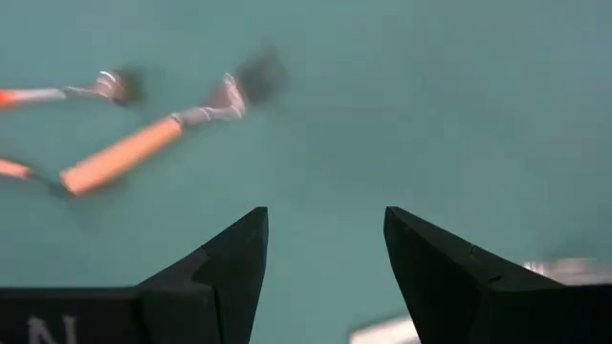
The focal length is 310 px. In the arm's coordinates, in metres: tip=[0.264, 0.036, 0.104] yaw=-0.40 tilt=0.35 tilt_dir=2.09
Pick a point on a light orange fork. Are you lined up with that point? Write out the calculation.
Light orange fork: at (143, 143)
Spot straight below the gripper: (365, 172)
Offset right in the picture ~ -0.174 m
Offset up in the picture ~ 0.018 m
Picture right, in the arm's axes = (cos(yaw), sin(yaw)) = (cos(-0.40), sin(-0.40)) = (0.921, -0.389)
Picture up, in the arm's axes = (-sin(yaw), cos(yaw)) = (0.389, 0.921)
Move = offset right * picture right + offset up * picture up = -0.174 * (0.921, -0.389) + 0.018 * (0.389, 0.921) = (-0.153, 0.084) m
New position = tip + move = (0.264, 0.036) + (-0.153, 0.084) = (0.111, 0.120) m
Distance to move = sqrt((-0.153)**2 + 0.084**2) = 0.175 m
Lined up (within 0.02 m)? 0.175 >= 0.02, so no
